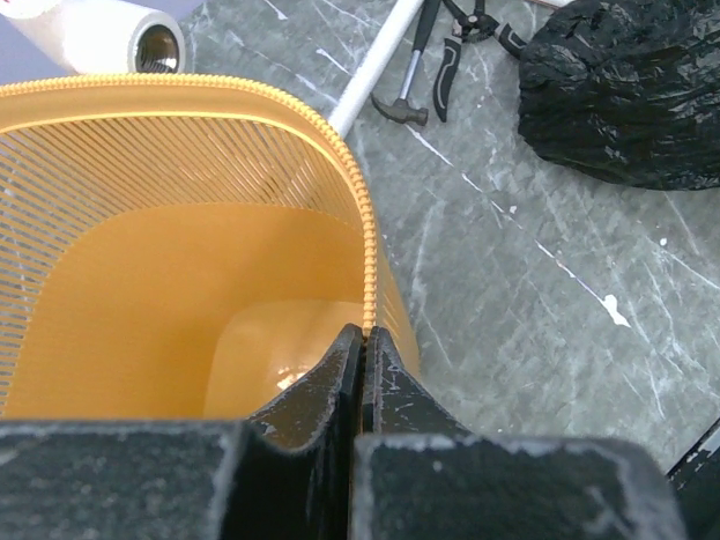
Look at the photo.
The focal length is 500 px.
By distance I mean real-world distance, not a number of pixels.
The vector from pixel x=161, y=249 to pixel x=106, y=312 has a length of 4.9 cm.
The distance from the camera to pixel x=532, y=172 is 48.9 cm.
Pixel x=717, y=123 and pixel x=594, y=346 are 20.9 cm apart.
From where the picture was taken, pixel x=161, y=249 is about 30.6 cm away.
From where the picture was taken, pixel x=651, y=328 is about 43.1 cm away.
